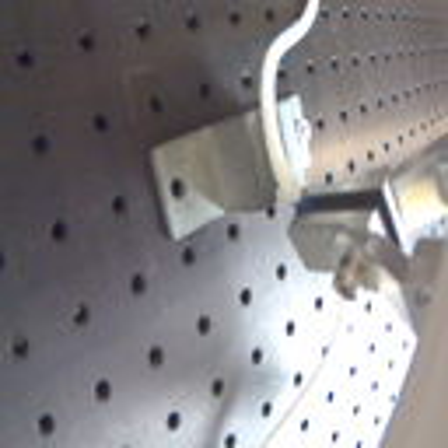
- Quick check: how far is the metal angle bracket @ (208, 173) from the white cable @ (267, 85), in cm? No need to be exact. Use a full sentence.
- Between the metal angle bracket @ (208, 173) and the white cable @ (267, 85), the distance is 4 centimeters.
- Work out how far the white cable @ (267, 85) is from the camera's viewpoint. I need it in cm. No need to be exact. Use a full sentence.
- The picture puts the white cable @ (267, 85) at a depth of 15 centimeters.
